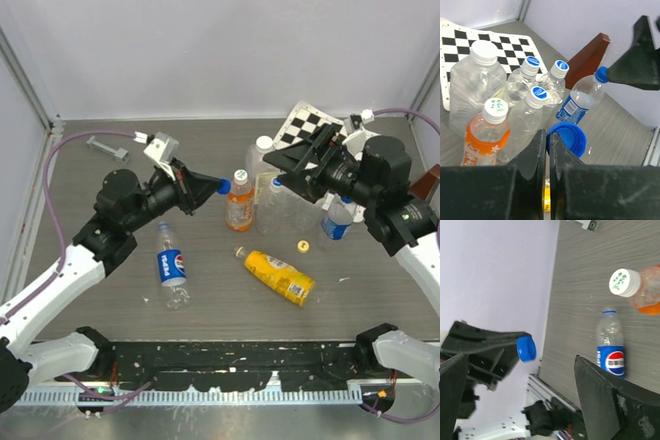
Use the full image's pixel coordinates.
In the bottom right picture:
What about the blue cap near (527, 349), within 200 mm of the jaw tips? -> Yes
